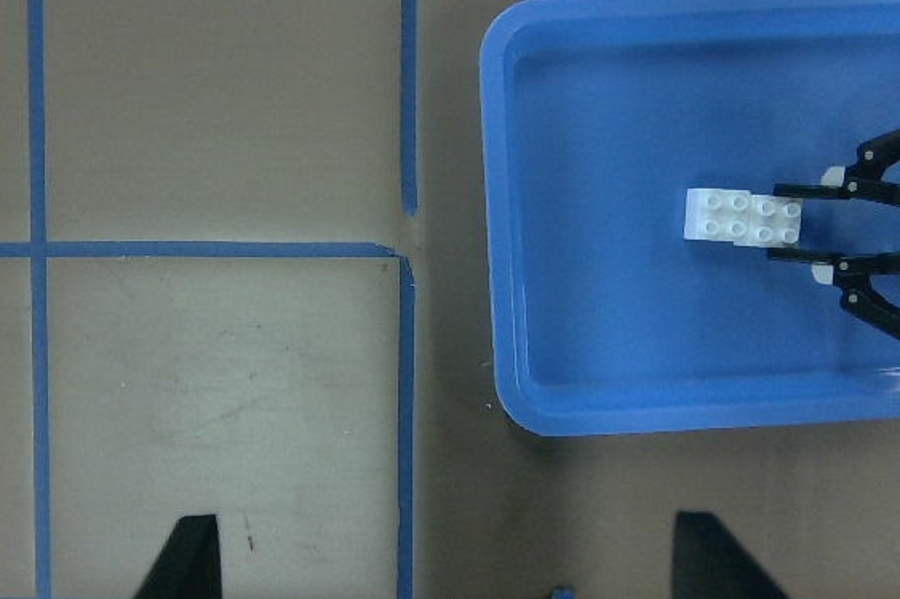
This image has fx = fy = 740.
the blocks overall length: 2.7 inches
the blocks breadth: 1.3 inches
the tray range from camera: 17.9 inches
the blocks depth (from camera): 18.0 inches
